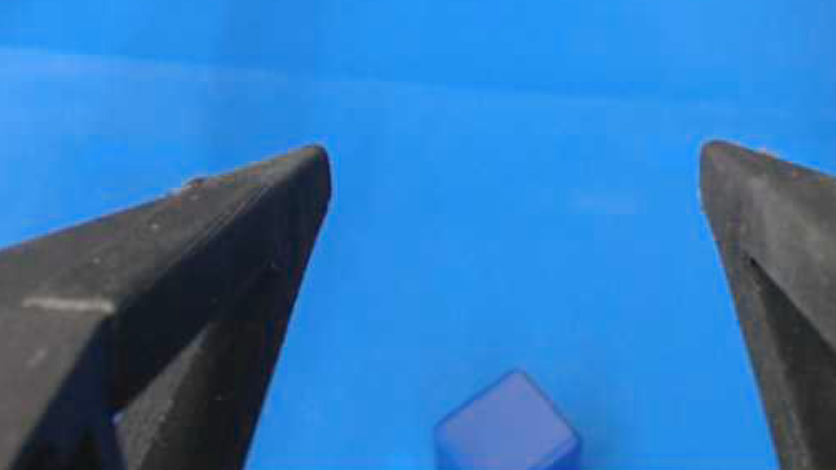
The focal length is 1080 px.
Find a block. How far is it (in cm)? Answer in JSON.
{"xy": [506, 427], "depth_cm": 36.5}
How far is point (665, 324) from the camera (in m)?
0.454
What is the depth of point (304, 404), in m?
0.419
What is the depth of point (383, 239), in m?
0.473
